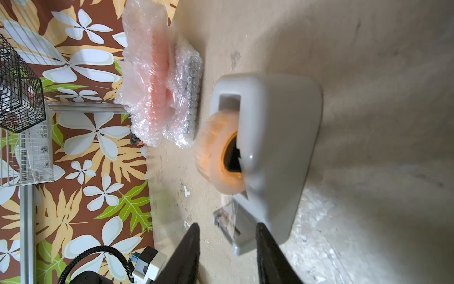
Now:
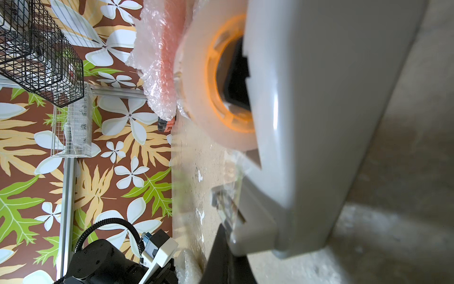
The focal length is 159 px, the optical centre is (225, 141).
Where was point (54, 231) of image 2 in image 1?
[13, 271]
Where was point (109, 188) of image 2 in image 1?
[79, 212]
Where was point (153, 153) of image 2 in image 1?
[127, 168]
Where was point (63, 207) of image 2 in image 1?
[23, 242]
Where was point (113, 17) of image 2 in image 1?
[79, 38]
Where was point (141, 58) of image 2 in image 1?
[129, 96]
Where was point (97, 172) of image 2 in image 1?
[62, 196]
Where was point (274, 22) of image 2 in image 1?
[253, 142]
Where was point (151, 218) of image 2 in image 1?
[130, 236]
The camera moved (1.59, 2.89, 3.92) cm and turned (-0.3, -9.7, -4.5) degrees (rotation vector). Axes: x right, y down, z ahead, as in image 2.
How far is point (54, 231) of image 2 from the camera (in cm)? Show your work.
In image 1: (13, 271)
Lens distortion: small, but non-square pixels can throw off triangulation
Depth: about 63.9 cm
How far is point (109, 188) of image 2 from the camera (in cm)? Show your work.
In image 1: (79, 212)
Lens distortion: small
Without the rotation = (79, 212) rotated by (0.3, 9.7, 4.5) degrees = (118, 193)
Disparity in x = 118 - 109 = 9 px, too small to triangulate
Depth: about 73.0 cm
